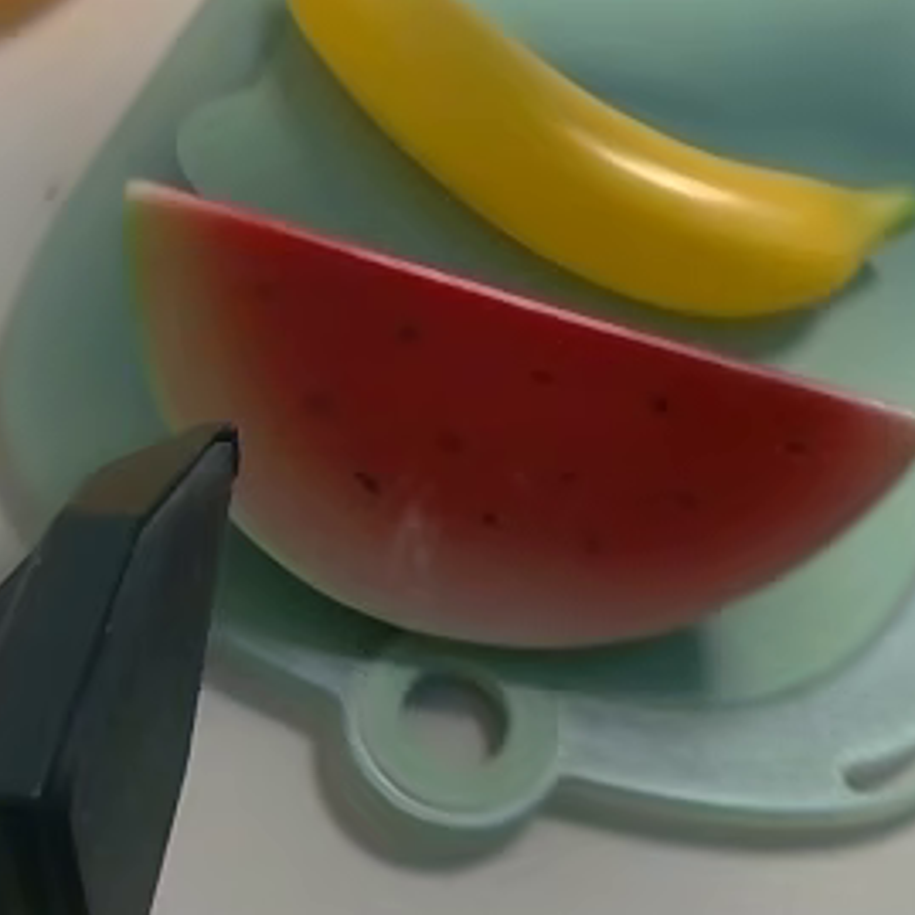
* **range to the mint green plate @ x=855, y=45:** 38 centimeters
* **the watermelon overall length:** 11 centimeters
